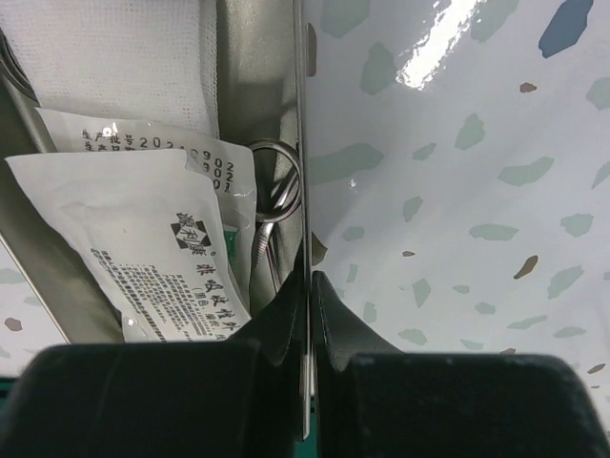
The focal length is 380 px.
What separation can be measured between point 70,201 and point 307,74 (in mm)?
83

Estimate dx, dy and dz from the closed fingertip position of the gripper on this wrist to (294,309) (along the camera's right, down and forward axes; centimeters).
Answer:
(-0.4, 0.2, -4.7)

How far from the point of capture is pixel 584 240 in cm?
15.6

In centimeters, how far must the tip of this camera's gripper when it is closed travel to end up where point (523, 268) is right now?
9.6

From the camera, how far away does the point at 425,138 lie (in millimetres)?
127

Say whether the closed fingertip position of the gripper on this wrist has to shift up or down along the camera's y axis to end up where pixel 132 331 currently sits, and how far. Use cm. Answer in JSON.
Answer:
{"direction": "down", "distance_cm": 2.2}

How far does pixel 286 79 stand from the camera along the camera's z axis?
0.12m

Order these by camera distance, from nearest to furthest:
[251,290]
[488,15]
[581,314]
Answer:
1. [488,15]
2. [251,290]
3. [581,314]

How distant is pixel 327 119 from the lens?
0.12 metres

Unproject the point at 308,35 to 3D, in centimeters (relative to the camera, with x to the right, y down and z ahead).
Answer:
(-0.1, -5.7, 10.6)

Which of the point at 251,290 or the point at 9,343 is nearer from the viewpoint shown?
the point at 251,290

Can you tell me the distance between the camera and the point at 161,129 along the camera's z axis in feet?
0.36

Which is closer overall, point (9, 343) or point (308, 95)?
point (308, 95)

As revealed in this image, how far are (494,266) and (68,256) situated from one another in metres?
0.18

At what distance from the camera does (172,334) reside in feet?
0.49

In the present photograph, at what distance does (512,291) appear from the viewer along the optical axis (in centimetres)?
17.4

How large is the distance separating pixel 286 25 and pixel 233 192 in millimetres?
52

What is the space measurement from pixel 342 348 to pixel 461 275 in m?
0.11

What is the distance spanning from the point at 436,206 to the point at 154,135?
102 millimetres

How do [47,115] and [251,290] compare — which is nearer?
[47,115]

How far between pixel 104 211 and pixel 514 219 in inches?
5.87

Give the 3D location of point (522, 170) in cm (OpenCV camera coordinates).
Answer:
(7.6, -2.4, 13.5)

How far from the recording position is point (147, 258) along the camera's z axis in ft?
0.41

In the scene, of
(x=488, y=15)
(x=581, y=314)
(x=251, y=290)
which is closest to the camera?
(x=488, y=15)

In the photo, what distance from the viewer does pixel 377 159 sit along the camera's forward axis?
13.1cm

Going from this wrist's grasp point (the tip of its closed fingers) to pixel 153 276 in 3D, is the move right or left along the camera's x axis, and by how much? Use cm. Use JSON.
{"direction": "left", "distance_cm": 5.4}

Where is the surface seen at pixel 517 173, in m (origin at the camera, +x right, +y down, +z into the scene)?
(0.075, -0.023, 0.136)
